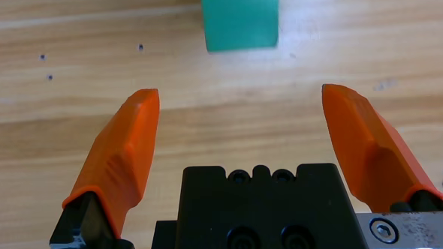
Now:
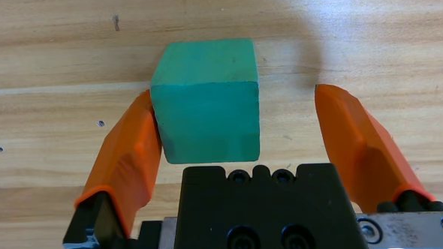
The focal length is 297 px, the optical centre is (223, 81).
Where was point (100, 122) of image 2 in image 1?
[140, 46]
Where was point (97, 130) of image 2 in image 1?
[136, 55]
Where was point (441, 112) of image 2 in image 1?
[409, 28]
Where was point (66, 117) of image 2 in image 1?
[111, 42]
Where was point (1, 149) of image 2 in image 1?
[50, 77]
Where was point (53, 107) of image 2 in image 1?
[101, 33]
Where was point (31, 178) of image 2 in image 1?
[73, 108]
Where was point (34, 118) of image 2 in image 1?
[83, 44]
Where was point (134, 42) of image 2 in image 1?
out of view
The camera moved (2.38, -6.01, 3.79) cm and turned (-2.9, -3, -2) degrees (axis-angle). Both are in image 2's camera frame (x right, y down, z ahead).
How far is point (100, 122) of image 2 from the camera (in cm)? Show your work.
Match in image 1: (140, 46)
Lens distortion: small
Corrected for the turn = (140, 46) rotated by (2.9, 3, 2) degrees = (158, 29)
Parallax in y = 29 - 122 = -93 px
Pixels from centre = 29 - 81 = -52 px
Depth = (focal length * move down - pixels from centre * move ahead) / parallax = (297 * (-6.01) - (-52) * 3.79) / (-93) = (-1784.97 - (-197.08)) / (-93) = -1587.89 / (-93) = 17.1 cm
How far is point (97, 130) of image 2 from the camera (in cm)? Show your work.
Match in image 1: (136, 55)
Lens distortion: small
Corrected for the turn = (136, 55) rotated by (2.9, 3, 2) degrees = (153, 37)
Parallax in y = 37 - 130 = -93 px
Pixels from centre = 37 - 81 = -44 px
Depth = (focal length * move down - pixels from centre * move ahead) / parallax = (297 * (-6.01) - (-44) * 3.79) / (-93) = (-1784.97 - (-166.76)) / (-93) = -1618.21 / (-93) = 17.4 cm
